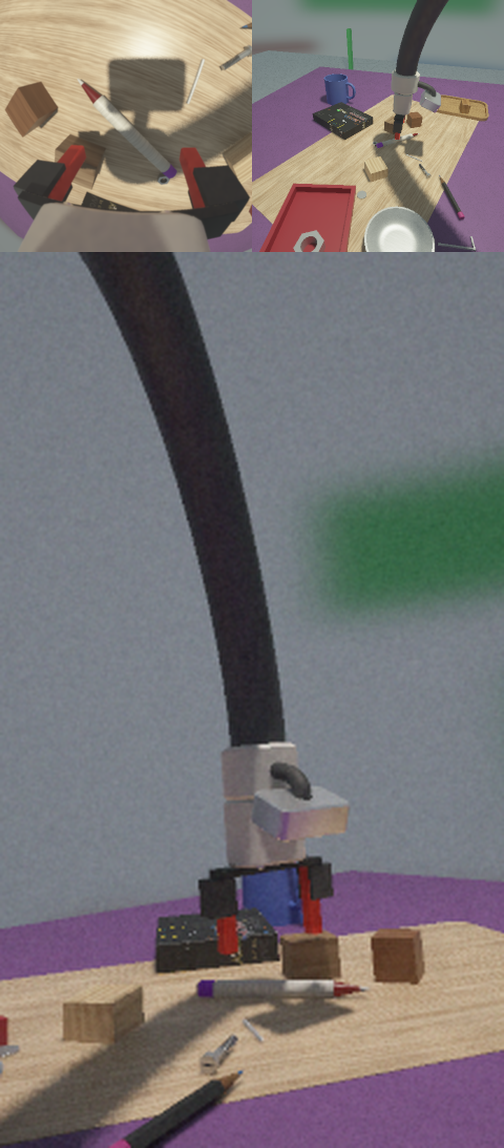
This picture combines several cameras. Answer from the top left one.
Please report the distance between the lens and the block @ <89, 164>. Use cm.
12.6 centimeters.

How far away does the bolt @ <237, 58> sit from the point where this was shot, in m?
0.095 meters.

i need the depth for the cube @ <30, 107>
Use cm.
11.1 centimeters.

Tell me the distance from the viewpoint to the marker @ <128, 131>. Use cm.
13.2 centimeters.

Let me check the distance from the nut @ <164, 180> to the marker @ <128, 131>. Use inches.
3.1 inches.

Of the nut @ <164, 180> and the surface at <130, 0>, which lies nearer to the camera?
The surface at <130, 0>.

